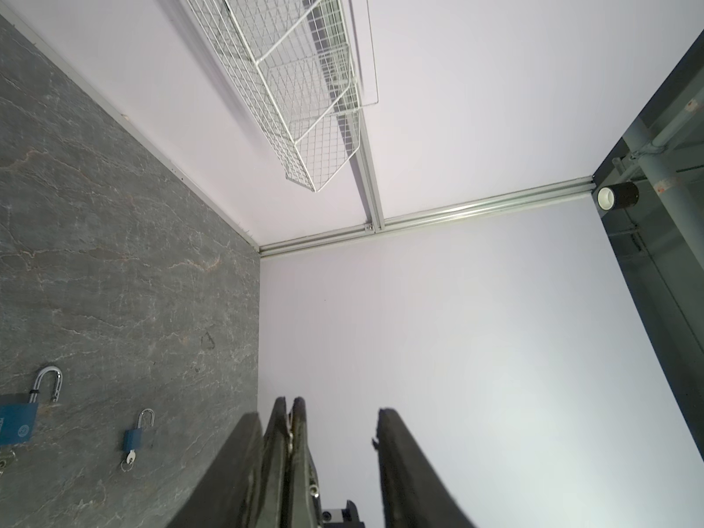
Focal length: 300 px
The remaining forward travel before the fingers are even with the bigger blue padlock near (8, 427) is 134 millimeters.
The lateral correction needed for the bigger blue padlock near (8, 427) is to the left.
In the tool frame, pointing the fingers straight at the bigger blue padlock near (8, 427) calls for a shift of 299 millimeters to the left and 181 millimeters down.
